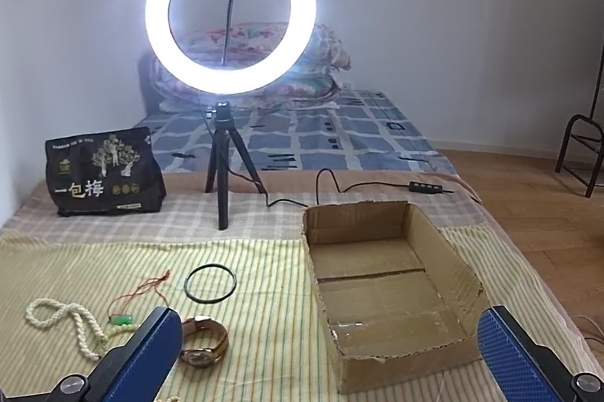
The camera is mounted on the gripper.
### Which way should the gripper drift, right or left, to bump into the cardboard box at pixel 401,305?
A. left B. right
B

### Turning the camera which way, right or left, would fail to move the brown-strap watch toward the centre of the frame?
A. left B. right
B

